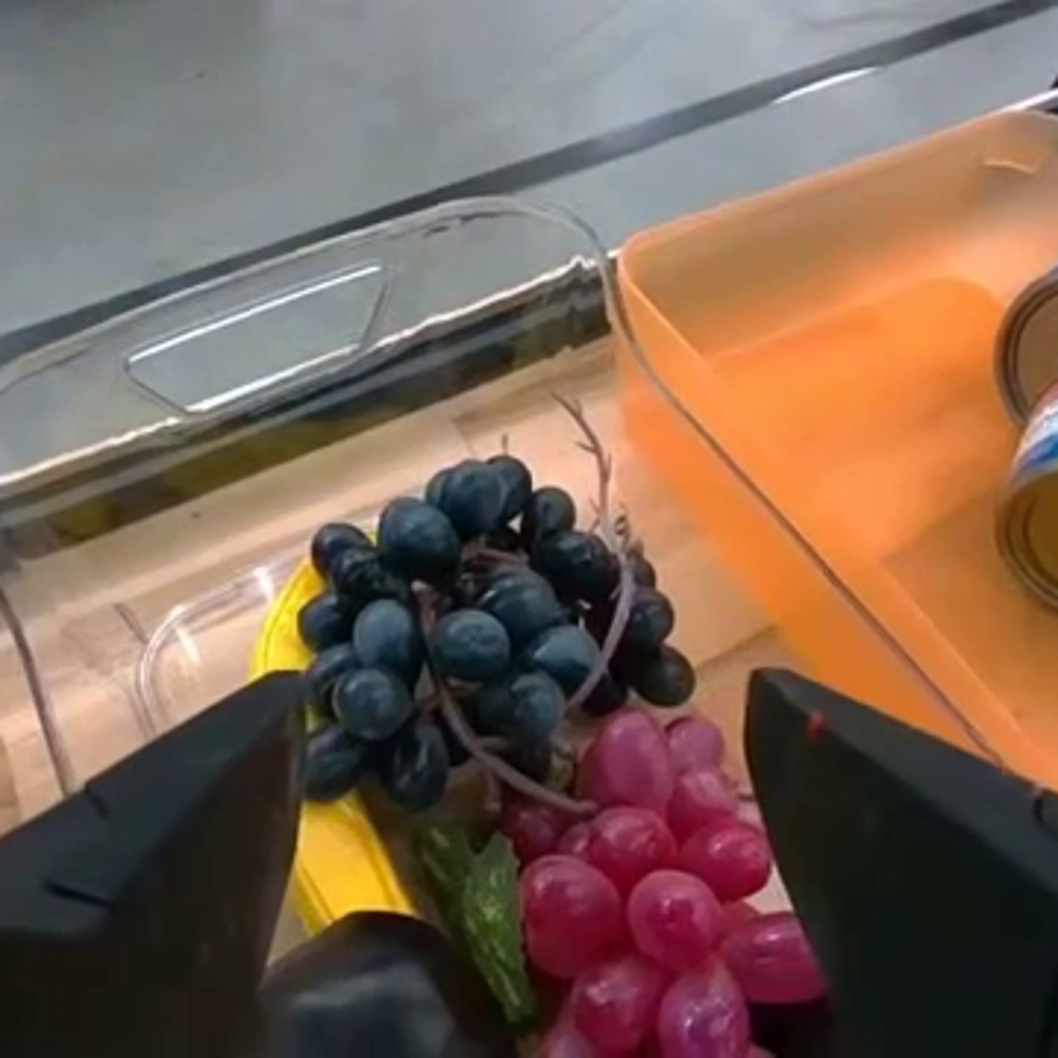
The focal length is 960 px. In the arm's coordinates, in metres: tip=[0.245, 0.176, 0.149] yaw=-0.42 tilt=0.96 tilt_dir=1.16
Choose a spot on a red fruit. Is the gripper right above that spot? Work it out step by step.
Red fruit: at (571, 900)
Spot straight below the gripper: (508, 912)
Gap right in the image: about 0.012 m
Gap up in the image: about 0.001 m
Image right, in the arm's axes = (cos(yaw), sin(yaw)) = (cos(-0.42), sin(-0.42)) = (0.913, -0.408)
Image up, in the arm's axes = (-sin(yaw), cos(yaw)) = (0.408, 0.913)
Move = gap right * image right + gap up * image up = 0.012 * (0.913, -0.408) + 0.001 * (0.408, 0.913) = (0.011, -0.004) m
New position = tip + move = (0.245, 0.176) + (0.011, -0.004) = (0.256, 0.172) m
Length of the move = sqrt(0.011^2 + (-0.004)^2) = 0.012 m
Lined up (within 0.02 m)? 0.012 < 0.02, so yes
